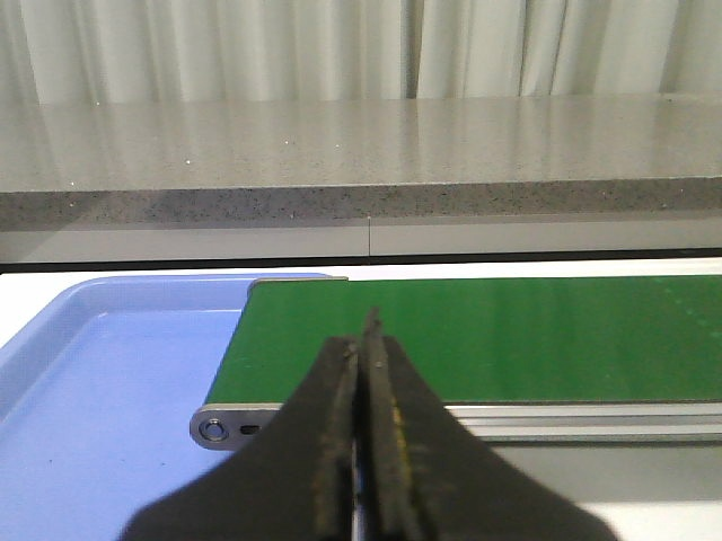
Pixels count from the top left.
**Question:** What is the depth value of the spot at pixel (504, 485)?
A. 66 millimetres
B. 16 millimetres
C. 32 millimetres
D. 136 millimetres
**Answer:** A

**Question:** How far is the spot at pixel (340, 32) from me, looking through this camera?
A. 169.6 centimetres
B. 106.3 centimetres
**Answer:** B

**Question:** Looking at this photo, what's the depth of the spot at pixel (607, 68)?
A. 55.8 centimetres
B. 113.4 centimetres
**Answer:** B

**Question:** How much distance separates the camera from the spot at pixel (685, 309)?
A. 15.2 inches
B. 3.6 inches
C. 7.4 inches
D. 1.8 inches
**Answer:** A

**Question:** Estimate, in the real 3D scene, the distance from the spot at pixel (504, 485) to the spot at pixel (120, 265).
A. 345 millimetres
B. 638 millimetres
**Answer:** B

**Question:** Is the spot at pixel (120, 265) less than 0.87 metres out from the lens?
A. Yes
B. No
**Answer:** A

